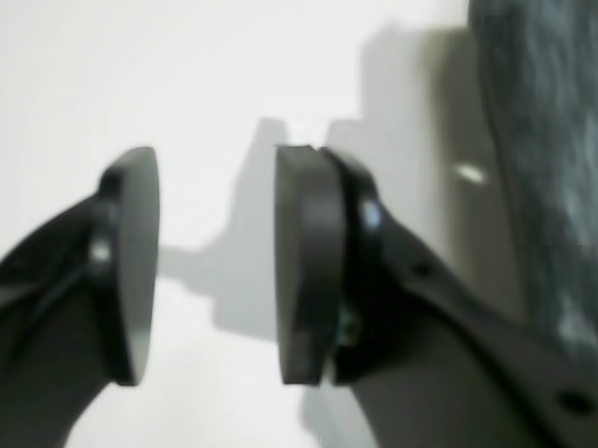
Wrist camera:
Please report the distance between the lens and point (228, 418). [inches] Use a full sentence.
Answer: From the viewpoint of this photo, point (228, 418) is 7.8 inches away.
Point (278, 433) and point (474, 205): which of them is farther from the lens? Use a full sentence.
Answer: When point (278, 433) and point (474, 205) are compared by camera distance, the farther is point (278, 433).
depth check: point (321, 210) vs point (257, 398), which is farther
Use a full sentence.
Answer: Of point (321, 210) and point (257, 398), the more distant from the viewpoint is point (257, 398).
